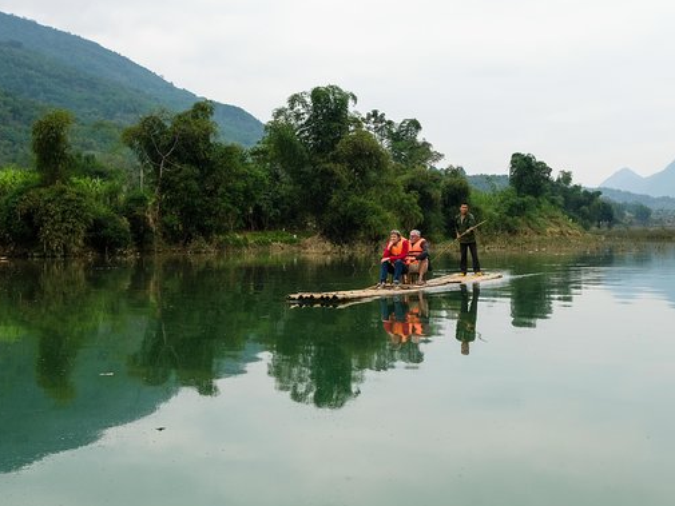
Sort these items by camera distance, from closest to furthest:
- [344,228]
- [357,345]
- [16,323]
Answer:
[357,345], [16,323], [344,228]

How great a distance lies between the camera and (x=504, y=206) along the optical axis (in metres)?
59.7

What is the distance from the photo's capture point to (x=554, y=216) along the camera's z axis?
66507mm

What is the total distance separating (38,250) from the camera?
30459 millimetres

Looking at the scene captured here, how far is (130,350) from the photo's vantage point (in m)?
9.14

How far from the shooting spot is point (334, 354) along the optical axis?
8.85 m

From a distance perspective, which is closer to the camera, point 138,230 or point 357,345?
point 357,345

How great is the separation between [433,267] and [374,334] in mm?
17105

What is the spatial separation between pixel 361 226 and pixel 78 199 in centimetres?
1548

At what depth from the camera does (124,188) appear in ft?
119

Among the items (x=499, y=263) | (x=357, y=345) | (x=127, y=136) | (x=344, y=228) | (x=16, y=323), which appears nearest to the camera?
(x=357, y=345)

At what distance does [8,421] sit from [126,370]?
197 cm

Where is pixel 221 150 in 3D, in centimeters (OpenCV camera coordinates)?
(-558, -494, 3681)

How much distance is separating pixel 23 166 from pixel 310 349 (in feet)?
203

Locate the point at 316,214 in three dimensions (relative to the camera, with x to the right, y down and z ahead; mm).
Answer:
(-1196, -2158, 42938)

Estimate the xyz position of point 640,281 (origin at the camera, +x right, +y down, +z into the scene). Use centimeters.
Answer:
(764, 71, 1977)

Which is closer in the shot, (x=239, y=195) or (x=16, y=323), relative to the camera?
(x=16, y=323)

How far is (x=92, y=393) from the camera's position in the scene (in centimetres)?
701

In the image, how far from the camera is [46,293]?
16.0 meters

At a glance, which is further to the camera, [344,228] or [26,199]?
[344,228]

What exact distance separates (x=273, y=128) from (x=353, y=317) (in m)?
30.7

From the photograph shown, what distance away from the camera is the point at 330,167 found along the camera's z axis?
40.4 metres

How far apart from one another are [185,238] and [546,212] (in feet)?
125
